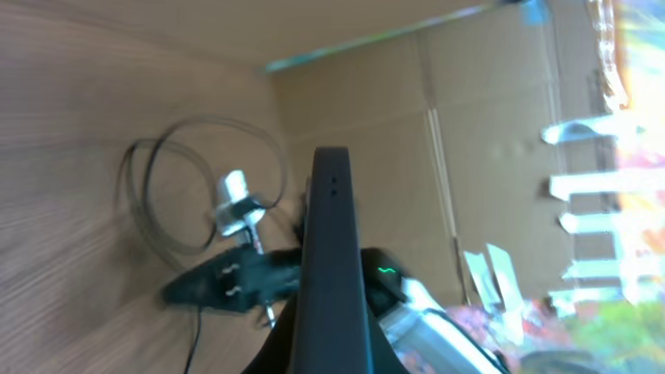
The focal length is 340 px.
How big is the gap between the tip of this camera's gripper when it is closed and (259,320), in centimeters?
68.2

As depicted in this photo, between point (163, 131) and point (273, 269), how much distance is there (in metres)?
0.323

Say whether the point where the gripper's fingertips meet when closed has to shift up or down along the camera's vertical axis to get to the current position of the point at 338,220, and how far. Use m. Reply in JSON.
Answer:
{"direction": "up", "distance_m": 0.025}

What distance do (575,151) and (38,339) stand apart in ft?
3.585

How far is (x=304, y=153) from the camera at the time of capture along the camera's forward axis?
1.031 meters

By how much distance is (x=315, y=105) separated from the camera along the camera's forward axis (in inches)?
39.08

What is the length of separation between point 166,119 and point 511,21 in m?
0.846

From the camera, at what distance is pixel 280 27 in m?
0.672

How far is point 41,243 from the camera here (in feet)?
1.125

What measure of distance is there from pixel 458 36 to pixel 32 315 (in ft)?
3.208

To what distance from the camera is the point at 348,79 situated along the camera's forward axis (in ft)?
3.129

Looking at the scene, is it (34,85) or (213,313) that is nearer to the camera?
(34,85)

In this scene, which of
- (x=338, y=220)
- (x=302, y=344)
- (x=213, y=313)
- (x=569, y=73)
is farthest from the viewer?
(x=569, y=73)

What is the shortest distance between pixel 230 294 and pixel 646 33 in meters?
1.083

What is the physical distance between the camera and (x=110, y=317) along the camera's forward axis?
399 mm

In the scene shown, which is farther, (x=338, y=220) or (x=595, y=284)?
(x=595, y=284)

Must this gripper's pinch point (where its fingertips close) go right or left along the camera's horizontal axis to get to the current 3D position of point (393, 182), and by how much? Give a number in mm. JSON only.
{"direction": "right", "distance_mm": 174}

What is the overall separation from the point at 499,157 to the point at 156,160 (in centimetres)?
82.0

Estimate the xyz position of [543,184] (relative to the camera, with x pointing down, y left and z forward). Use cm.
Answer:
(-0.9, -56.4, 89.8)

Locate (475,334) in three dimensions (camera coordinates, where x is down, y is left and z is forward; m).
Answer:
(0.444, -0.430, 1.016)

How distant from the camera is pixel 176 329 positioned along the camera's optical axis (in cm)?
49.1

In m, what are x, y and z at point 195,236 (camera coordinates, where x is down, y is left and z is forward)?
(0.083, 0.233, 0.571)

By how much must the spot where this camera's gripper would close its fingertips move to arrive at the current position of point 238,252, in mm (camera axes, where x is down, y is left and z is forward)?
(31, 94, 240)

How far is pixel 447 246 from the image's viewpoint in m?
0.980

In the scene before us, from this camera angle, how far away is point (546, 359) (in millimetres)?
995

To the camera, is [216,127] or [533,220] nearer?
[216,127]

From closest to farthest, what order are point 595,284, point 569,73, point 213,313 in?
point 213,313
point 569,73
point 595,284
